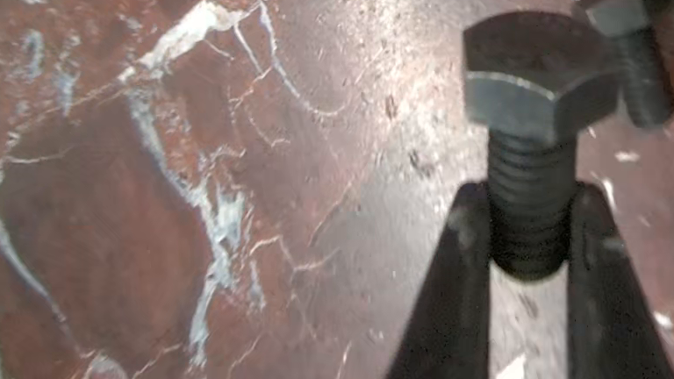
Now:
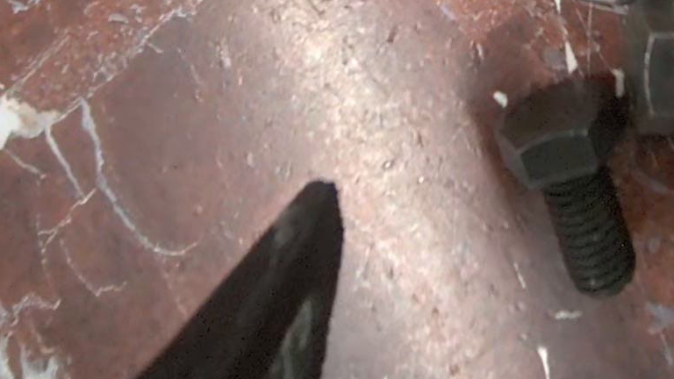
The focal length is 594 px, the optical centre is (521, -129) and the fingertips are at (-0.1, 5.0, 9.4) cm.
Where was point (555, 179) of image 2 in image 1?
[614, 32]
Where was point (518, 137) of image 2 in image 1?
[587, 5]
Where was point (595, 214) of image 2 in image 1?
[646, 65]
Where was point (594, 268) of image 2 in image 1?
[646, 105]
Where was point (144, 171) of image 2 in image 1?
[306, 53]
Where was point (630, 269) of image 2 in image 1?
[673, 114]
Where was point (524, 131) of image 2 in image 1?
[592, 1]
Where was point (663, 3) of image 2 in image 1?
out of view
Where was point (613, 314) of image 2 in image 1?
[662, 154]
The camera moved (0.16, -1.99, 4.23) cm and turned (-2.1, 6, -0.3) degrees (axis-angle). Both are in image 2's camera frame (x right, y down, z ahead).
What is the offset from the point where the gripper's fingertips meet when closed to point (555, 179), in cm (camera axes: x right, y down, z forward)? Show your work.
Match in image 1: (614, 32)
Lens distortion: small
Corrected for the turn = (614, 32) rotated by (2.1, -6, 0.3) degrees = (550, 8)
Disparity in y = 8 - 179 = -171 px
Pixels from centre = 8 - (-129) = 137 px
Depth = (focal length * move down - pixels from centre * move ahead) / disparity = (594 * (-1.99) - 137 * 4.23) / (-171) = (-1182.06 - 579.51) / (-171) = -1761.57 / (-171) = 10.3 cm
Right of the camera ~ 0.6 cm
Down from the camera ~ 5.0 cm
From the fingertips = (right, down, depth) - fingertips = (0.6, 5.0, 10.3) - (-0.1, 5.0, 9.4) = (0.7, 0.0, 0.9) cm
If I closed now, would that point be between the fingertips? maybe
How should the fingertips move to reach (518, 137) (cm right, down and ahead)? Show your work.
Match in image 1: (587, 5)
Lens distortion: small
Corrected for the turn = (587, 5) rotated by (2.1, -6, 0.3) degrees = (524, -18)
Disparity in y = -18 - 137 = -155 px
Pixels from centre = -18 - (-129) = 111 px
Depth = (focal length * move down - pixels from centre * move ahead) / disparity = (594 * (-1.99) - 111 * 4.23) / (-155) = (-1182.06 - 469.53) / (-155) = -1651.59 / (-155) = 10.7 cm
Right of the camera ~ -0.1 cm
Down from the camera ~ 4.4 cm
From the fingertips = (right, down, depth) - fingertips = (-0.1, 4.4, 10.7) - (-0.1, 5.0, 9.4) = (0.0, -0.6, 1.3) cm
If I closed now, would that point be between the fingertips? maybe
